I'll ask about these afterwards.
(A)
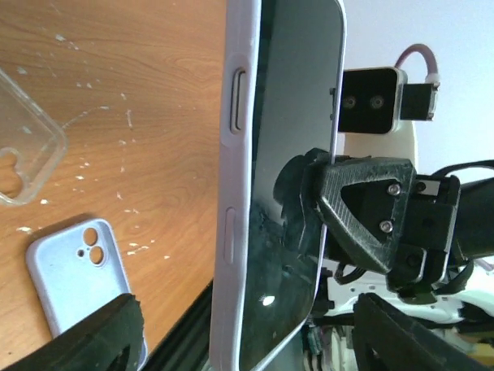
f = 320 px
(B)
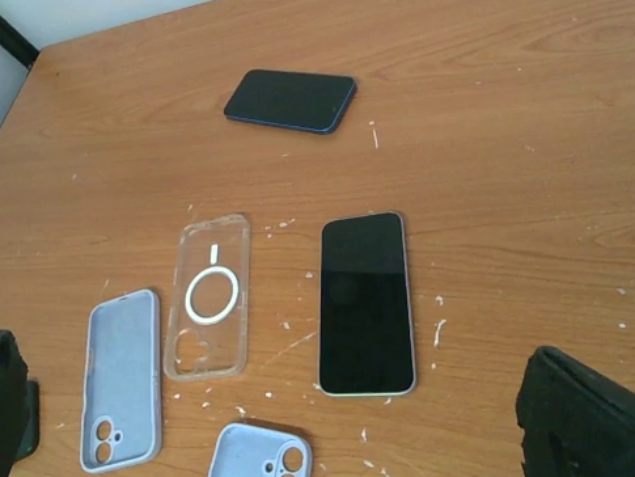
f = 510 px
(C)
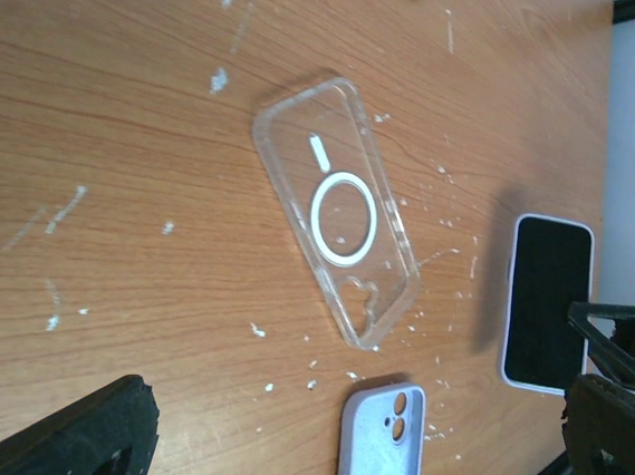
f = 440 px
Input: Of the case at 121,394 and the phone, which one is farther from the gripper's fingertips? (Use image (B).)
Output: case
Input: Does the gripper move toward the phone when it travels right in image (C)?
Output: yes
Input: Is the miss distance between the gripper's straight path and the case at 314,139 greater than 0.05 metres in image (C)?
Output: no
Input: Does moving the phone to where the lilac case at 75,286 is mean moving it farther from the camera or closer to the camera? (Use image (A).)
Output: farther
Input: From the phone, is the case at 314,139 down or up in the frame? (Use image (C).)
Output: up
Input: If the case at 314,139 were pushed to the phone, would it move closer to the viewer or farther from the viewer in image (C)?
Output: farther
